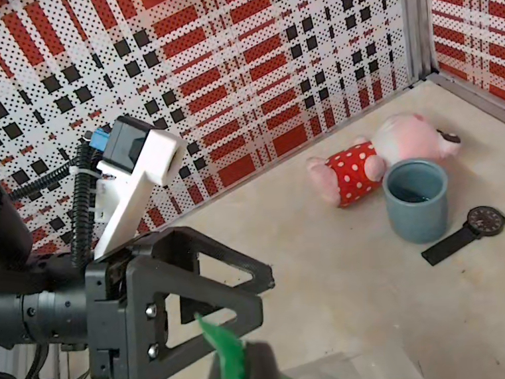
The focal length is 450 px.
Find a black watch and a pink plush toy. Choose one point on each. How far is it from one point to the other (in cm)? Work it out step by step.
Black watch: at (484, 223), depth ~ 55.7 cm
Pink plush toy: at (348, 176), depth ~ 61.2 cm
Gap in the image plane ~ 16.5 cm
Depth gap = 61.2 - 55.7 = 5.5 cm
Straight-line distance = sqrt(gap in the image plane**2 + depth gap**2) = sqrt(16.5**2 + 5.5**2) = 17.4 cm
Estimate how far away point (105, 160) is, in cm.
29.9
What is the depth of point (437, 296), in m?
0.516
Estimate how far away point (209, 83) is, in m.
0.731
